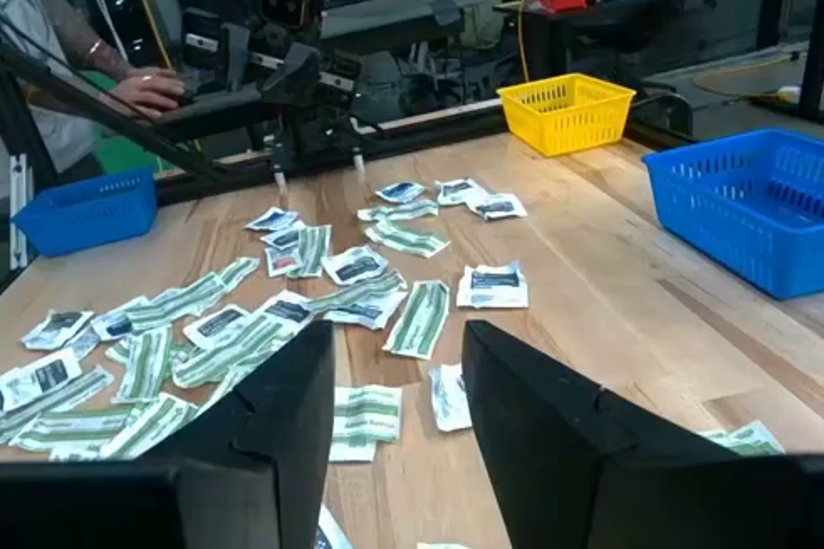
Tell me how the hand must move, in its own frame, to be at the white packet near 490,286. Right 3.7 inches, down 4.5 inches, forward 10.9 inches.
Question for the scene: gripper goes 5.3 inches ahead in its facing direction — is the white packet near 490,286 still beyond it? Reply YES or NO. YES.
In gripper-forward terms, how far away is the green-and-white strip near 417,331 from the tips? ~9.3 inches.
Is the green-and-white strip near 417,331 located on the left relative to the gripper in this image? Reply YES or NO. NO.
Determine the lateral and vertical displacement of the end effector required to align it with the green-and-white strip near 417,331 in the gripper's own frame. Right 1.3 inches, down 5.1 inches.
